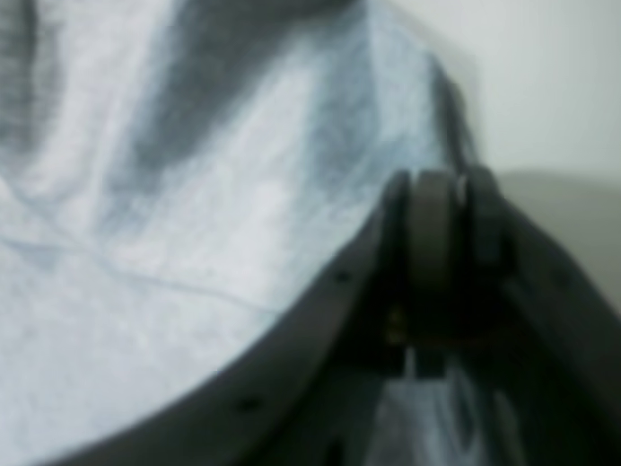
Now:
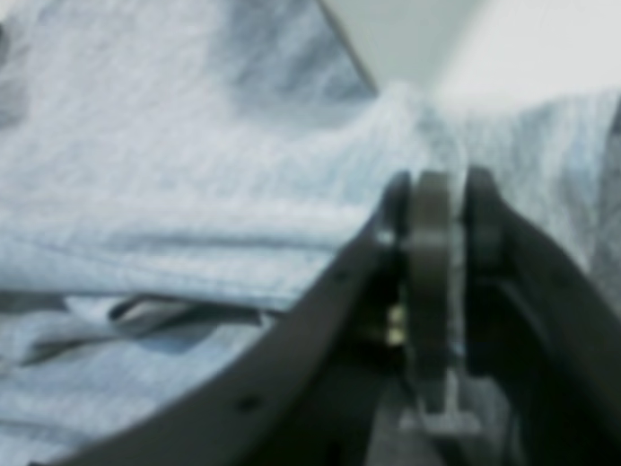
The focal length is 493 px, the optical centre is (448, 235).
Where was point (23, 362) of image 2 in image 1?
out of view
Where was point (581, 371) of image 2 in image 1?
on the gripper
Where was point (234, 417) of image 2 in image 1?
on the gripper
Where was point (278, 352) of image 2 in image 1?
on the gripper
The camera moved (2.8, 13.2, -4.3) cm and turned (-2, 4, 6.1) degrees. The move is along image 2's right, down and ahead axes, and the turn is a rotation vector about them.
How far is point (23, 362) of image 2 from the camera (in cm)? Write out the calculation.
Same point in image 1: out of view, so can't triangulate
Depth by eye ≈ 16.1 cm
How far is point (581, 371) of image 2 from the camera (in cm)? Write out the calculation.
Same point in image 1: it moves with the camera, so can't triangulate
Depth by eye ≈ 6.3 cm
